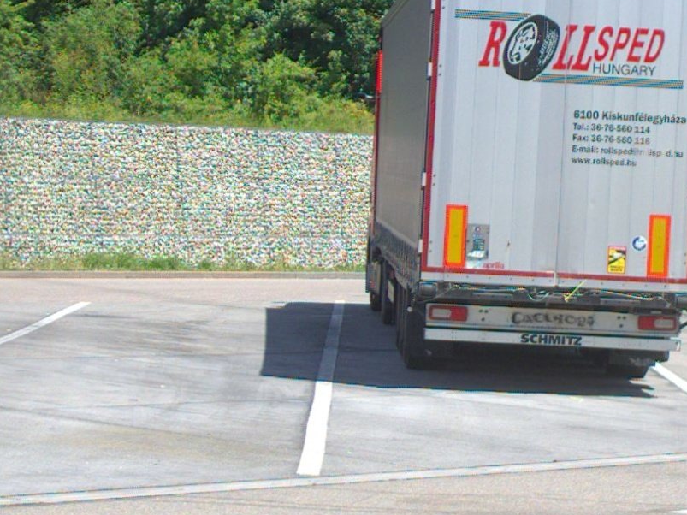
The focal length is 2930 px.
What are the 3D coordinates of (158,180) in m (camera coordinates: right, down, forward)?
(-3.31, -1.38, 52.41)

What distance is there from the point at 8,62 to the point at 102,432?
32.7 m

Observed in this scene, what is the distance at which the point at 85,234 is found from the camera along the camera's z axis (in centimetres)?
5104

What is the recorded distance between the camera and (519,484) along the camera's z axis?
18.6 meters

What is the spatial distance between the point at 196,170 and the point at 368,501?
119 feet

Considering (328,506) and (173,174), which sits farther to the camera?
(173,174)

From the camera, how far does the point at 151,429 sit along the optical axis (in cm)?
2164

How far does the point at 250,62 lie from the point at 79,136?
7020 mm

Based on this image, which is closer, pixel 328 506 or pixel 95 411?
pixel 328 506

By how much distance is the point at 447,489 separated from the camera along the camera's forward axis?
716 inches

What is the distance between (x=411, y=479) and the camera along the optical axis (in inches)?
745

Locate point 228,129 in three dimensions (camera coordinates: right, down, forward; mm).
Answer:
(-2108, -2331, 53779)

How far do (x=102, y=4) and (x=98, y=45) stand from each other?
221cm

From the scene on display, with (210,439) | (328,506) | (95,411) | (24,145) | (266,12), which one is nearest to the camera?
(328,506)

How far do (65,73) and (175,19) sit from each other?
124 inches

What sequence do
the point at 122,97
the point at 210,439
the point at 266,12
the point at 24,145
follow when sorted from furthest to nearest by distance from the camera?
the point at 266,12 > the point at 122,97 > the point at 24,145 > the point at 210,439

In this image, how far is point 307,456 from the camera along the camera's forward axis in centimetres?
2019

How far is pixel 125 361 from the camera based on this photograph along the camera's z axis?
28602 mm

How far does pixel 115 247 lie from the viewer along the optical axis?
51404mm

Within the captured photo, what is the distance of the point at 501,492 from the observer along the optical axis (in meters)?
17.9

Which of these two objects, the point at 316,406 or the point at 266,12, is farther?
the point at 266,12

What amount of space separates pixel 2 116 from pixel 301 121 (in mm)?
8643

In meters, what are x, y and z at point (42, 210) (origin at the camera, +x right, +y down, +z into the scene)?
(-5.18, -0.81, 50.51)
